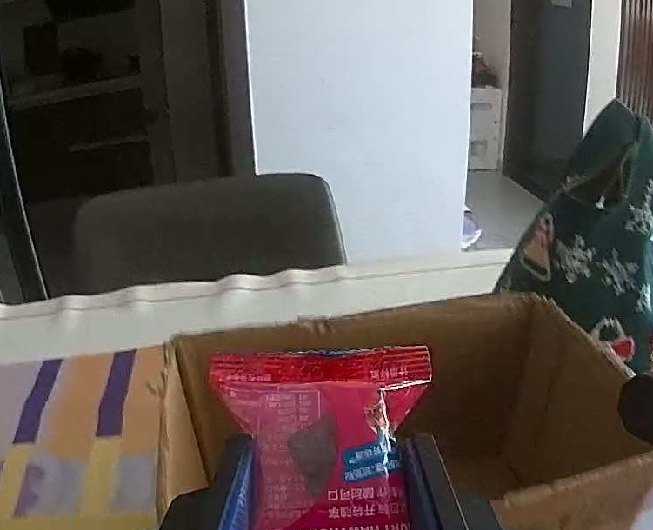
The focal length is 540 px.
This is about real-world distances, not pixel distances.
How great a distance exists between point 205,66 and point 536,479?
4.549 feet

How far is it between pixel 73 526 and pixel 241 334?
8.42 inches

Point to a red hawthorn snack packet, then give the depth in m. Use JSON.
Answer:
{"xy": [326, 504], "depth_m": 0.101}

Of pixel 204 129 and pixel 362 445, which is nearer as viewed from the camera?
pixel 362 445

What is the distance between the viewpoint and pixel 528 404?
343 mm

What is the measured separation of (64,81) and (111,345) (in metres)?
3.213

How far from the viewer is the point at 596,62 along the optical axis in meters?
2.326

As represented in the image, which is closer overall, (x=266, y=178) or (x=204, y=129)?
(x=266, y=178)

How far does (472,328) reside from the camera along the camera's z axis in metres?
0.321

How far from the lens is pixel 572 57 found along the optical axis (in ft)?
9.138

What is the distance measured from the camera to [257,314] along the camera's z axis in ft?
1.998

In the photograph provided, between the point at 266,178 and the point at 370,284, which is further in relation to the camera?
the point at 266,178

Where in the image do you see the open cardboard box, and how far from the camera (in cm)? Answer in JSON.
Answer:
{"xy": [544, 391], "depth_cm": 32.1}

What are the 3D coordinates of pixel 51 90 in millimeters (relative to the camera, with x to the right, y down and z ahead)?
(-1793, -1180, 3060)

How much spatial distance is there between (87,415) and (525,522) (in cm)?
40.2

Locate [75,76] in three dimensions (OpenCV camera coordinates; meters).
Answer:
(-1.635, -1.265, 3.087)

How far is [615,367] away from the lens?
252mm

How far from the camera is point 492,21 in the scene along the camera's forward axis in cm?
337.1

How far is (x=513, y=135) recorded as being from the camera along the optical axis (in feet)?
11.466
